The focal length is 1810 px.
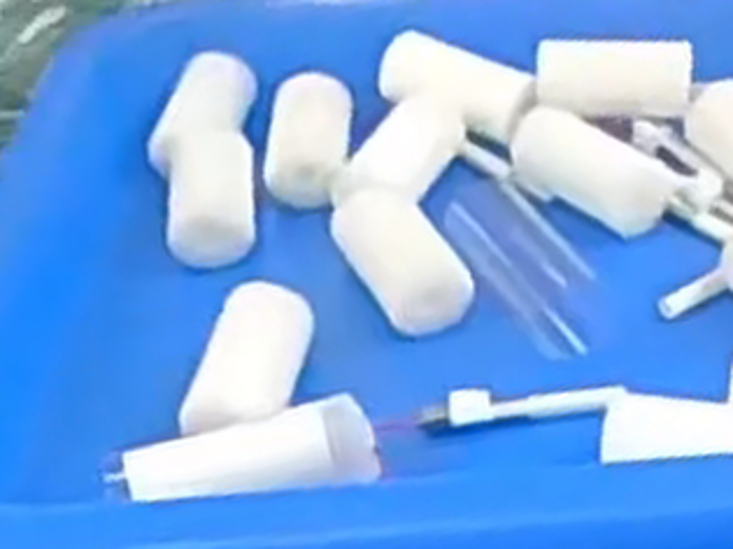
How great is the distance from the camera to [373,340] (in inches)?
16.60

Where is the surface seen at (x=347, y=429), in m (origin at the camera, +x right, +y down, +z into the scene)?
(-0.004, 0.031, 0.369)

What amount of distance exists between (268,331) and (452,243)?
2.01 inches

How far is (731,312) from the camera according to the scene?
0.406m

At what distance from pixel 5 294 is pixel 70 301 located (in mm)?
14

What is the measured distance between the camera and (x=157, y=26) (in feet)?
1.708

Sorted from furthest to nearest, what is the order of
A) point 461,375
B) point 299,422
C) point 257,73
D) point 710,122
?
point 257,73
point 710,122
point 461,375
point 299,422

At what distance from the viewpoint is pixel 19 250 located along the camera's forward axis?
17.21 inches

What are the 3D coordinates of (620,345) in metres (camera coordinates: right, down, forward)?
(0.057, 0.016, 0.402)

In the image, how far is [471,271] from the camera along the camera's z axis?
41.8 cm

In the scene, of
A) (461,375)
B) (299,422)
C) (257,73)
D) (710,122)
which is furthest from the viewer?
(257,73)

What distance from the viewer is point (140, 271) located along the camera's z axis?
439mm

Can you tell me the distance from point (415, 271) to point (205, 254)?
0.189ft

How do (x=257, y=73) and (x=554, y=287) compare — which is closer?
(x=554, y=287)

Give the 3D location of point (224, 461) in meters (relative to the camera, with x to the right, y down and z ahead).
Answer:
(-0.028, 0.037, 0.364)

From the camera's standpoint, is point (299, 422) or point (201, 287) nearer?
point (299, 422)

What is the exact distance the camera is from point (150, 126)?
1.593 feet

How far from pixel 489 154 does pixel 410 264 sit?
64mm

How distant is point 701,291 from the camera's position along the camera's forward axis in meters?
0.411

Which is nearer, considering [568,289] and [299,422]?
[299,422]

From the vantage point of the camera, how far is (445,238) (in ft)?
1.399

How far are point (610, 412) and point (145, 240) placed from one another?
0.454ft

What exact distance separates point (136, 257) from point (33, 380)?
51mm
